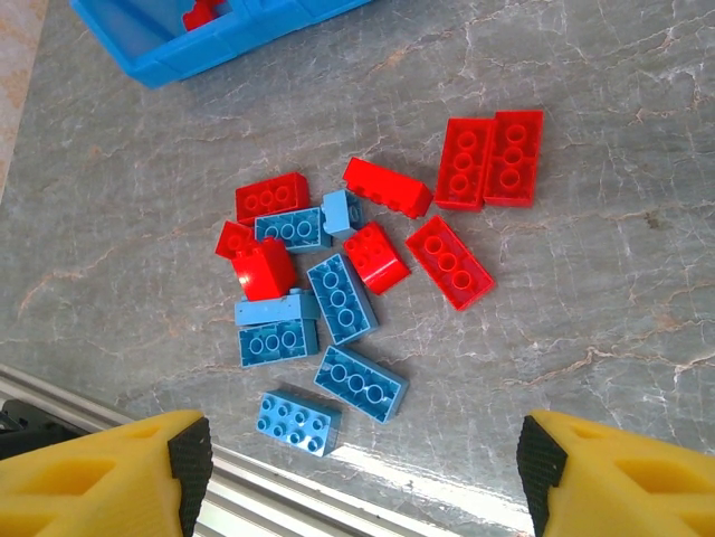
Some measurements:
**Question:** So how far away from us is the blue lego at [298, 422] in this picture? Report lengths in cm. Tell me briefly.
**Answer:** It's roughly 33.7 centimeters from the lens.

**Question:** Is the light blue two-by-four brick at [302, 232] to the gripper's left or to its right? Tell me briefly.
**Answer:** I'd say left.

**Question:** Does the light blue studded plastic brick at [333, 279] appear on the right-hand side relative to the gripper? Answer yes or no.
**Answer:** no

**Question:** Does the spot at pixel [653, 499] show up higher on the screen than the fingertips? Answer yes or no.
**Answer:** No.

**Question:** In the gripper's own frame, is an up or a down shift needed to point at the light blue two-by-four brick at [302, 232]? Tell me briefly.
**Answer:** Shift down.

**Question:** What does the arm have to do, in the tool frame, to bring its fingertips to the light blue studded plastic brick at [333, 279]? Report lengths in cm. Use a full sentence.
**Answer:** Move 2.3 centimeters to the left, 9.0 centimeters down and 23.9 centimeters forward.

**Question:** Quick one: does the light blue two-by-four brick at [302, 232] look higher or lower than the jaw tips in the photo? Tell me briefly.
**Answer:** The light blue two-by-four brick at [302, 232] is higher in the photo.

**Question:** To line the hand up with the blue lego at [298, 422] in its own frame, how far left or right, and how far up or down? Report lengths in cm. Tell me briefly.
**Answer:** You'd move 4.9 centimeters to the left and 18.4 centimeters down.

